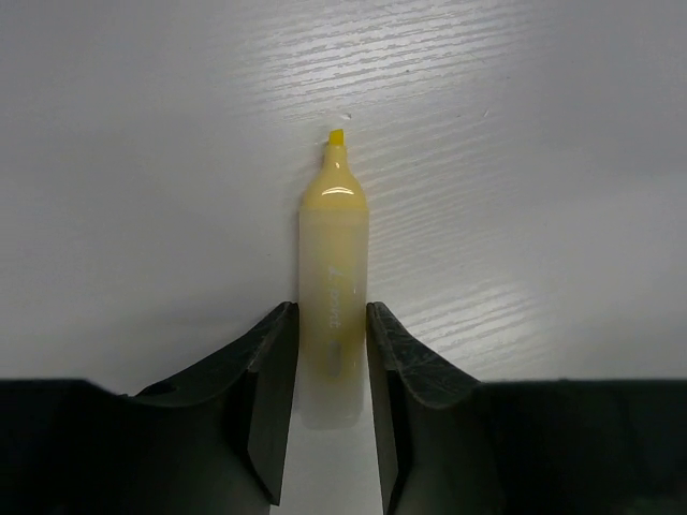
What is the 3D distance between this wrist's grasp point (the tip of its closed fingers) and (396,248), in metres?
0.032

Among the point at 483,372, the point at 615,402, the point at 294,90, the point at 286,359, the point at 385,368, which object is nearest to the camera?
the point at 615,402

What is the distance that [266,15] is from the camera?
134 millimetres

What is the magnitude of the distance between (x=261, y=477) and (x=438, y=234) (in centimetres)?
10.2

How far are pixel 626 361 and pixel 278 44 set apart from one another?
7.23 inches

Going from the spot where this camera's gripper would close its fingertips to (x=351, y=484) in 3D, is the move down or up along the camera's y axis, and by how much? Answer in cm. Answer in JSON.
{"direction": "down", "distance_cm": 6.9}

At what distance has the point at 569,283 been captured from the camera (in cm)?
16.6

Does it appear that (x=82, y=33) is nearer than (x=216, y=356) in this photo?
No

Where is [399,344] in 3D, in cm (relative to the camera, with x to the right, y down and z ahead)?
(1.3, 2.0, 10.1)

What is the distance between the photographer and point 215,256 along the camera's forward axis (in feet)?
0.464

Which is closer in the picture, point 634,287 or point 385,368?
point 385,368

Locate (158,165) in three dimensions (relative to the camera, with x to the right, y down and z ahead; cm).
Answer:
(-6.1, -3.2, 13.5)

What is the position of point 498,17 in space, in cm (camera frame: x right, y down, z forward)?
(5.4, -8.7, 14.7)

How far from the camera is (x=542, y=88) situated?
0.502 feet

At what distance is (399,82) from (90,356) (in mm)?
140

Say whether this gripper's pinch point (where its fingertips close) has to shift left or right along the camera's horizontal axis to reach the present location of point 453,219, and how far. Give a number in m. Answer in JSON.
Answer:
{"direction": "right", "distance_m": 0.045}

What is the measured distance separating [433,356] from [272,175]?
0.082 meters

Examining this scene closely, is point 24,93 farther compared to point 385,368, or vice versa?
point 24,93

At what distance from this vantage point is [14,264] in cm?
13.1

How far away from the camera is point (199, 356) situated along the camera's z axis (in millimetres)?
145

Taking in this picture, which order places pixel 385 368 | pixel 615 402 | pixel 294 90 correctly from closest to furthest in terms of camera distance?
pixel 615 402 < pixel 385 368 < pixel 294 90

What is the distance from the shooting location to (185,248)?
0.139m

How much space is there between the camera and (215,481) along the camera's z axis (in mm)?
62

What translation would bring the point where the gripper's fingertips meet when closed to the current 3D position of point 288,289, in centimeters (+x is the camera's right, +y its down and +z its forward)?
(-1.5, -0.7, -0.2)

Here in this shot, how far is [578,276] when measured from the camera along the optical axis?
16.6cm

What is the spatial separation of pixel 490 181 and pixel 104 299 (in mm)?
140

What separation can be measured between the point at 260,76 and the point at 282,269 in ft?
0.210
